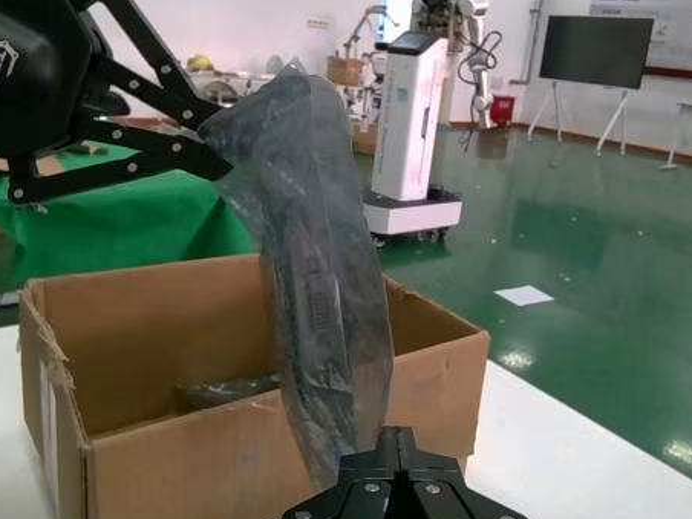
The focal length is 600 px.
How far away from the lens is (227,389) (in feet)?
2.030

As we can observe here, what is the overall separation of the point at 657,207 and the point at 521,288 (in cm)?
244.8

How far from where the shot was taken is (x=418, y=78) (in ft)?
10.155

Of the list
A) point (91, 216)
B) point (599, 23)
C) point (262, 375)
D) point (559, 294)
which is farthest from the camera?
point (599, 23)

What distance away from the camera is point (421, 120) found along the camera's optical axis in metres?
3.212

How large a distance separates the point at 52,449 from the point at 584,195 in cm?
499.0

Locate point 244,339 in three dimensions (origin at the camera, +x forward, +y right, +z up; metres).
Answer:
(0.639, -0.106, -0.083)

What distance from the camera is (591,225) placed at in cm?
408.5

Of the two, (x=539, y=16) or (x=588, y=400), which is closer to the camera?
(x=588, y=400)

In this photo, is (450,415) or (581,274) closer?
(450,415)

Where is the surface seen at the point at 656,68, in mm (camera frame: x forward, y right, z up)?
(6254, 3356, 2069)

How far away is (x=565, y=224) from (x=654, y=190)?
1767mm

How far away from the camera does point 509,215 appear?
4169 mm

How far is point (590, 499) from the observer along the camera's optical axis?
0.554 meters

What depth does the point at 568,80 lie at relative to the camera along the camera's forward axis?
656.6 cm

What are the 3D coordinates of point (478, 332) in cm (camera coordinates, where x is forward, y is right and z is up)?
(49.4, 10.9, -6.0)

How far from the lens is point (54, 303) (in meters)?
0.522

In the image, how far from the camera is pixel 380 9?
6231 mm

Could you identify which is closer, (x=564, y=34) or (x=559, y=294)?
(x=559, y=294)

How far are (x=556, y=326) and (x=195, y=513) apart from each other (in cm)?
240.1

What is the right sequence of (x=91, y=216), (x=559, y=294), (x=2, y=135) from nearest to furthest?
(x=2, y=135)
(x=91, y=216)
(x=559, y=294)

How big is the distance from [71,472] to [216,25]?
19.426 feet

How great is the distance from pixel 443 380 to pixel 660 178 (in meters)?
6.174
